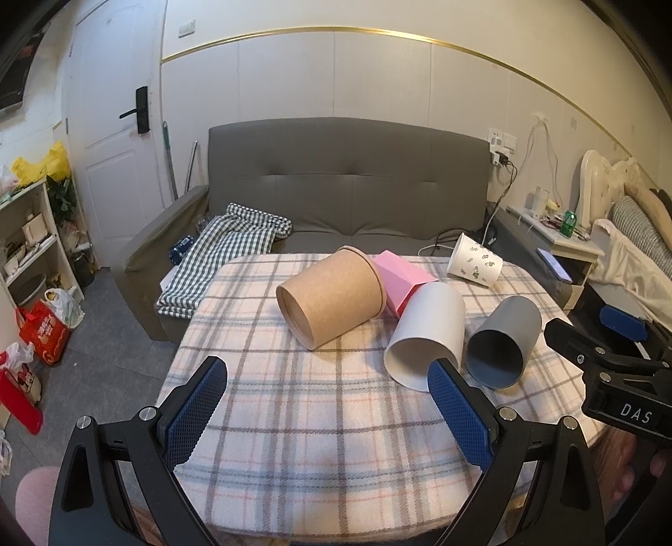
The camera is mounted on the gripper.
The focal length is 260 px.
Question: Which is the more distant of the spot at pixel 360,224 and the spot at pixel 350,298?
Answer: the spot at pixel 360,224

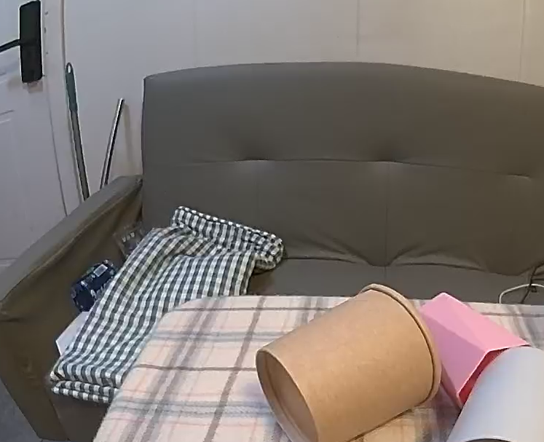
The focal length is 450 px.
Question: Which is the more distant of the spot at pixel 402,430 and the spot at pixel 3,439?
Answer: the spot at pixel 3,439

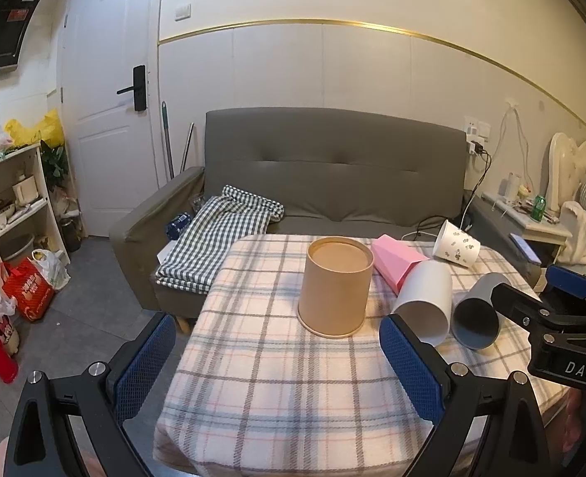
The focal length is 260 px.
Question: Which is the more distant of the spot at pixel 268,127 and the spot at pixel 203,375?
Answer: the spot at pixel 268,127

